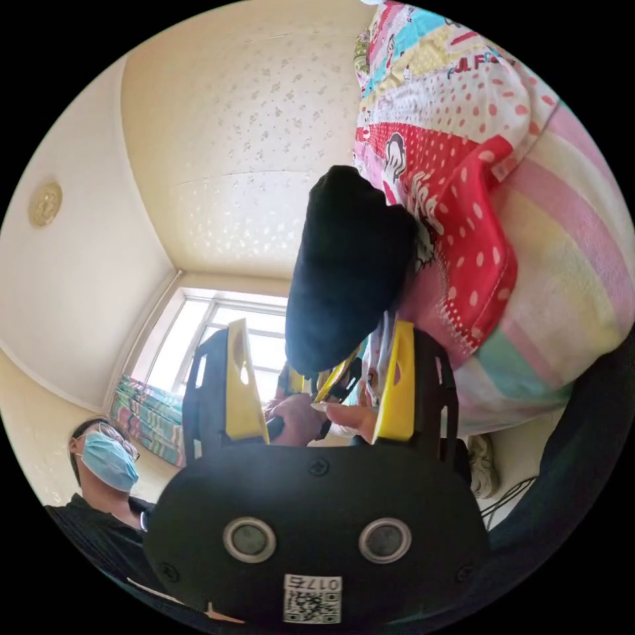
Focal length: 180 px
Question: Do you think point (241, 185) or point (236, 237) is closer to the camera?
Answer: Point (241, 185)

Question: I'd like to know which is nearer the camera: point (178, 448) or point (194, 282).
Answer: Point (178, 448)

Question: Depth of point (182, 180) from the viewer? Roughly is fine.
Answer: 1094mm

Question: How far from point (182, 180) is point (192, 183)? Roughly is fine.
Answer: 123mm

